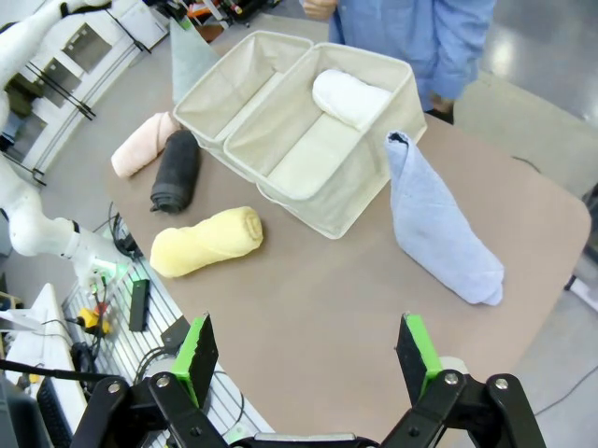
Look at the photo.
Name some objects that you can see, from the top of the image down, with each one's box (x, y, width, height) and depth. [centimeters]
1. beige fabric storage bin: [174, 31, 139, 144]; 74.4 cm
2. beige fabric storage bin: [224, 43, 202, 196]; 62.4 cm
3. white rolled towel: [312, 69, 80, 62]; 58.1 cm
4. pink rolled towel: [111, 112, 69, 66]; 81.6 cm
5. black rolled towel: [150, 130, 50, 84]; 69.0 cm
6. blue towel: [385, 132, 120, 173]; 39.8 cm
7. yellow rolled towel: [150, 207, 113, 71]; 56.1 cm

